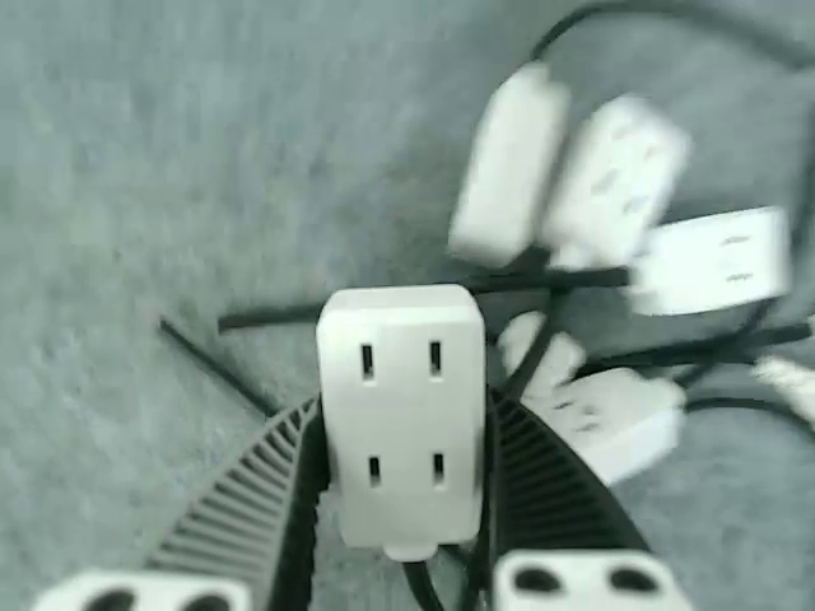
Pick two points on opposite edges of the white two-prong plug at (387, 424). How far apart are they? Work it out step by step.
Real size ≈ 2.9 cm
Edge pixels: (326, 428), (483, 420)
Apparent size = √((483 − 326)² + (428 − 420)²) = 157 px
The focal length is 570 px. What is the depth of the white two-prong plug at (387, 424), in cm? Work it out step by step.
Depth = focal length × real size ÷ apparent size = 570 × 2.9 ÷ 157 = 10.5 cm
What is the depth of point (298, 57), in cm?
17.8
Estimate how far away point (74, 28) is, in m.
0.17
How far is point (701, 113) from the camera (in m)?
0.20
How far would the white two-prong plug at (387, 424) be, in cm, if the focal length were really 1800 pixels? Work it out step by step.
Depth = focal length × real size ÷ apparent size = 1800 × 2.9 ÷ 157 = 33.2 cm
